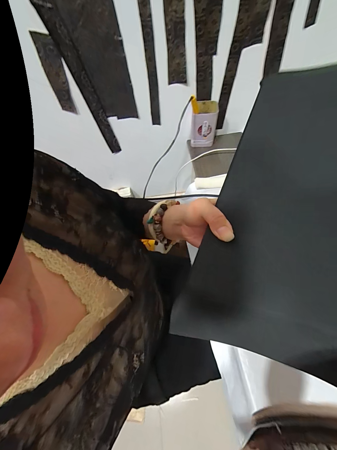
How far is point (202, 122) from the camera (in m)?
0.60
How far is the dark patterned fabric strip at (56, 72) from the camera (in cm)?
51.0
